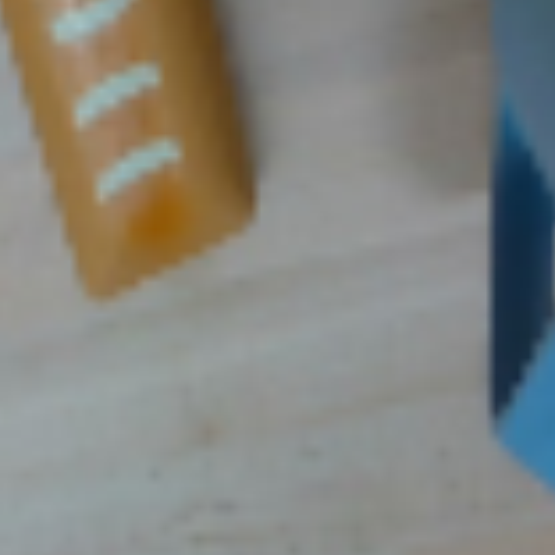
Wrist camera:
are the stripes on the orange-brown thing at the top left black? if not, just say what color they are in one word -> white
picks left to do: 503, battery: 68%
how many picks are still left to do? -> there are 503 picks left to do.
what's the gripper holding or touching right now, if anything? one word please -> unclear
Looking at this photo, is the spot near (112, 26) farther from the camera than the spot at (336, 336)? Write 1 for yes and 0 for no. -> 0
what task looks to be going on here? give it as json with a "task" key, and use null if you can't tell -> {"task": null}
The spot at (208, 197) nearer to the lens than the spot at (400, 410)? Write 1 for yes and 0 for no. -> 1
